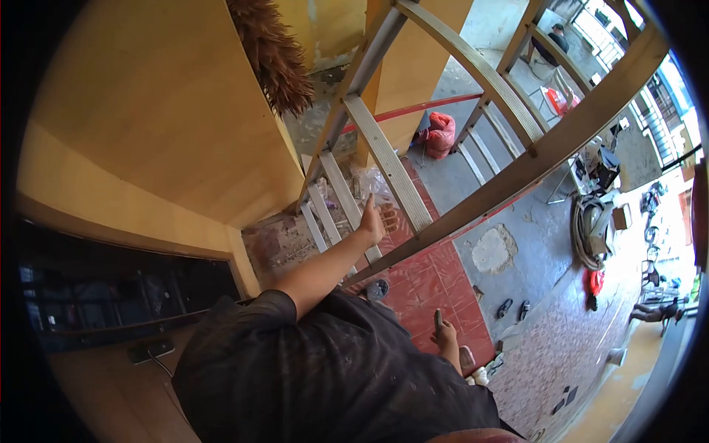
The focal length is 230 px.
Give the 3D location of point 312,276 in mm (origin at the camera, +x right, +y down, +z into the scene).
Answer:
(-97, 118, 420)

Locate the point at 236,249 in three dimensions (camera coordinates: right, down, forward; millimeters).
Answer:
(-834, 223, 1315)

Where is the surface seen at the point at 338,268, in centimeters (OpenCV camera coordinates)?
(-5.1, 11.3, 47.2)

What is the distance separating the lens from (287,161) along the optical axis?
0.94 metres

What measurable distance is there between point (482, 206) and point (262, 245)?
149.8 cm

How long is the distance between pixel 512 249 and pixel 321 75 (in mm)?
2278

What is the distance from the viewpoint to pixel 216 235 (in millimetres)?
1094

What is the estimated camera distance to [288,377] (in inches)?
5.46

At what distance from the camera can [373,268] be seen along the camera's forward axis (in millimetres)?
707

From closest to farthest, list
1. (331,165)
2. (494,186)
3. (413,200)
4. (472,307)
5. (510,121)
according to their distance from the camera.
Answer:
(510,121) < (494,186) < (413,200) < (331,165) < (472,307)

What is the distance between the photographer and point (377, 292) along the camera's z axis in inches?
53.76

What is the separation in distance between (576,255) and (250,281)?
2.98 meters

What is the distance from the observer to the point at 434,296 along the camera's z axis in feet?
4.75

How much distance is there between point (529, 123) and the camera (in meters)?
0.21

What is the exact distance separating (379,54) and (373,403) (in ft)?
1.89

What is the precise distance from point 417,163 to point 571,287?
2183mm

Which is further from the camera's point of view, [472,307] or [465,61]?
[472,307]

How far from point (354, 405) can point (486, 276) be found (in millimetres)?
1718

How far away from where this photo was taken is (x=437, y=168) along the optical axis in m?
1.73

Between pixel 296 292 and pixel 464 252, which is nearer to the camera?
pixel 296 292

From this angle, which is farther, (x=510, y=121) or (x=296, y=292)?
(x=296, y=292)

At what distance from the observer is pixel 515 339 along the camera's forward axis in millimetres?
1387

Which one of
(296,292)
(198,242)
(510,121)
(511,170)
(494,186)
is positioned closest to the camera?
(510,121)
